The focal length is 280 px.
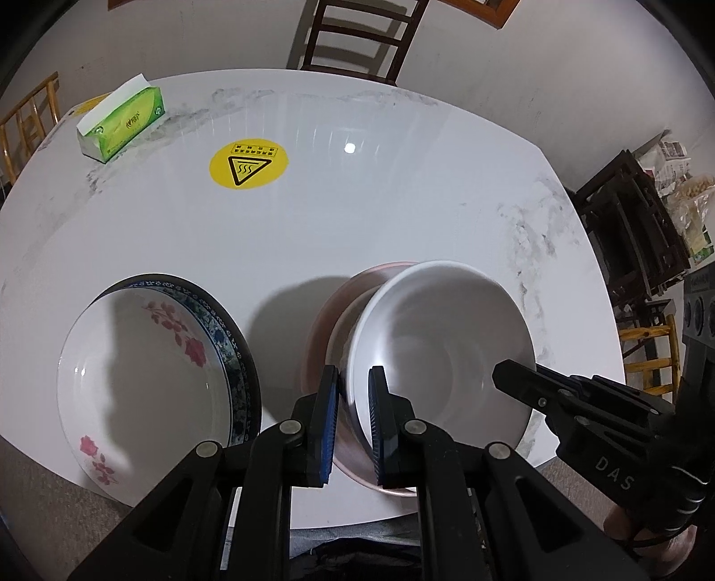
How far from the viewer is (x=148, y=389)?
170mm

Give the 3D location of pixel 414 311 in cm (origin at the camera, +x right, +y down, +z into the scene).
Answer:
(3.4, 0.4, 16.1)

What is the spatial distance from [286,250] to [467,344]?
181 mm

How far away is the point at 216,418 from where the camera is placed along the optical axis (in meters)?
0.170

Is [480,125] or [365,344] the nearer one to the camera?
[365,344]

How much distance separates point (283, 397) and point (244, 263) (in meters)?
0.126

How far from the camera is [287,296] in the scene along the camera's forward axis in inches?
9.38

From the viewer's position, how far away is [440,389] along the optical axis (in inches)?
6.63

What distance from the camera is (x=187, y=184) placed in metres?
0.252

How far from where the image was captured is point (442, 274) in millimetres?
143

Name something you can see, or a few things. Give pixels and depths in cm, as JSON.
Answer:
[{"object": "flowered plate", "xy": [148, 371], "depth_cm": 17.3}, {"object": "pink plate", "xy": [333, 308], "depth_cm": 16.7}, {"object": "table", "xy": [402, 188], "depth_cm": 32.5}, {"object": "white bowl", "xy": [440, 346], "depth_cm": 17.0}]

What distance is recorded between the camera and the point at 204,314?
19.0cm

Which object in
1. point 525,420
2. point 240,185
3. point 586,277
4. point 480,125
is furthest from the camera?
point 480,125

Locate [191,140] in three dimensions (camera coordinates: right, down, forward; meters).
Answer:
(-0.224, -0.223, 0.277)

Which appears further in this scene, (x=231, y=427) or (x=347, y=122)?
(x=347, y=122)

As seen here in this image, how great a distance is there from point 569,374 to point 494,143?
482mm

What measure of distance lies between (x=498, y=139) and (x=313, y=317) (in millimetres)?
582

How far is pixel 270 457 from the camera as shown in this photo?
0.061 metres
